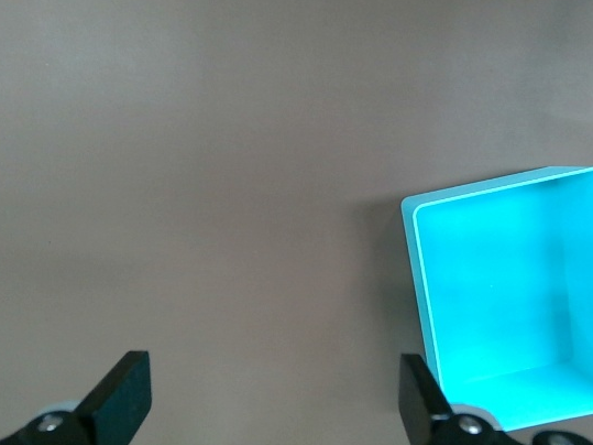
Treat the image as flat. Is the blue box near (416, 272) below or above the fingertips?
above
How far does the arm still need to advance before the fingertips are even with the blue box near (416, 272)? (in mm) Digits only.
386
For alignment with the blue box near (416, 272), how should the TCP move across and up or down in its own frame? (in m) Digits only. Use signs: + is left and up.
[-0.157, -0.070]
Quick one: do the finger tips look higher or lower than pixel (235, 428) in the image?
higher
